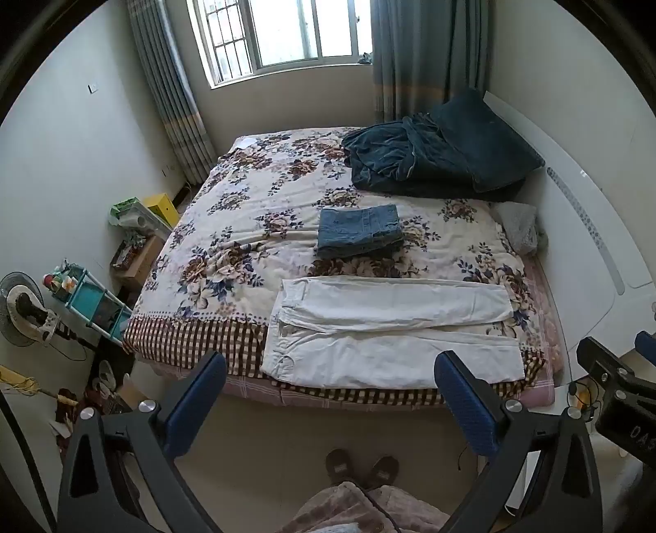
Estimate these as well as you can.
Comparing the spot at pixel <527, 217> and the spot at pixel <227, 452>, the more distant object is the spot at pixel <227, 452>.
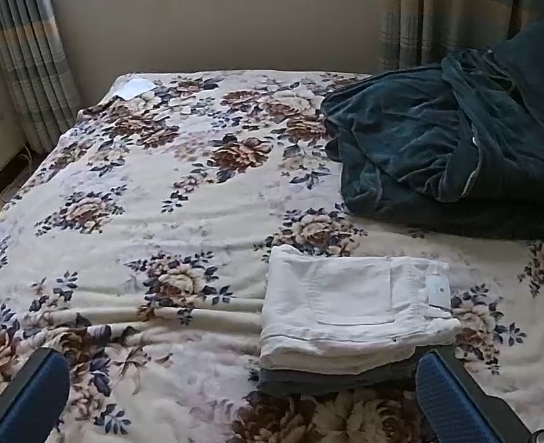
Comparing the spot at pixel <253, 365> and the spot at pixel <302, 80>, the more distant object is the spot at pixel <302, 80>.
